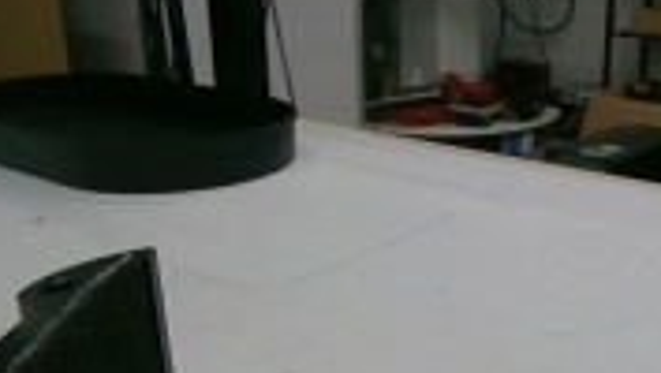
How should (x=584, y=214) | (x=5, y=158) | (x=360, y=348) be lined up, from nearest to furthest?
1. (x=360, y=348)
2. (x=584, y=214)
3. (x=5, y=158)

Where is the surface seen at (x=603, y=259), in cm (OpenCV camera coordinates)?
(12.4, 3.3, 35.4)

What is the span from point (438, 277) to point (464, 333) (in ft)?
0.18

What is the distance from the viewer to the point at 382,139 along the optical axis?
1.970 feet

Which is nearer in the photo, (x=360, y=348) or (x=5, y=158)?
(x=360, y=348)

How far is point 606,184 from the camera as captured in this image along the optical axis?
1.528ft

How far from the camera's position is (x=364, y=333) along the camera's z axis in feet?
0.97

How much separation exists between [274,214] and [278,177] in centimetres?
7.3

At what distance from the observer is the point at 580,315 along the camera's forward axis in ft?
0.98

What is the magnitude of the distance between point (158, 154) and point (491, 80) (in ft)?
10.00

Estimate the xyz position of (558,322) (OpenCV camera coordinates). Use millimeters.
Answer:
(85, 51, 294)

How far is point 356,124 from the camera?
2821 millimetres

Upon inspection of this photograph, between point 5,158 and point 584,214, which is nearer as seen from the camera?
point 584,214

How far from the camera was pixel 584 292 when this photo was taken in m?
0.32

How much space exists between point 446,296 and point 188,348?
0.329 ft

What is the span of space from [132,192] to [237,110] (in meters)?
0.16

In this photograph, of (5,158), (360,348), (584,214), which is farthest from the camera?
(5,158)

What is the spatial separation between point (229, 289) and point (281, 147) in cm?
19.0

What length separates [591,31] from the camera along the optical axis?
130.02 inches

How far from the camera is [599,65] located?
3.33 meters

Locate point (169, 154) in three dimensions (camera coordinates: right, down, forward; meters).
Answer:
(-0.087, -0.017, 0.478)

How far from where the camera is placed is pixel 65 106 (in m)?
0.72
